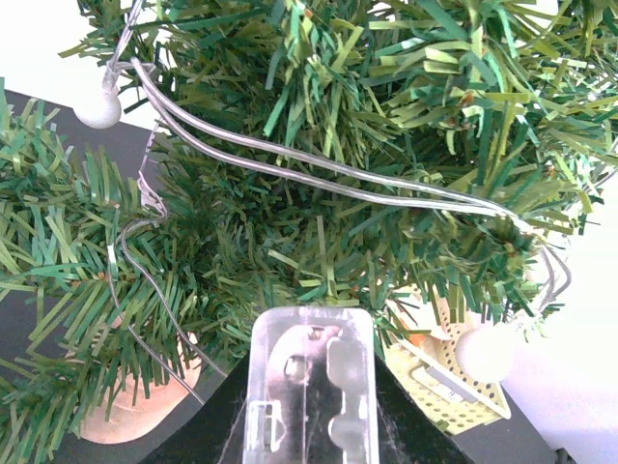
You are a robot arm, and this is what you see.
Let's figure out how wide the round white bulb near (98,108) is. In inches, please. about 0.6 inches
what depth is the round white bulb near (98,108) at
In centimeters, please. about 12.9 centimeters
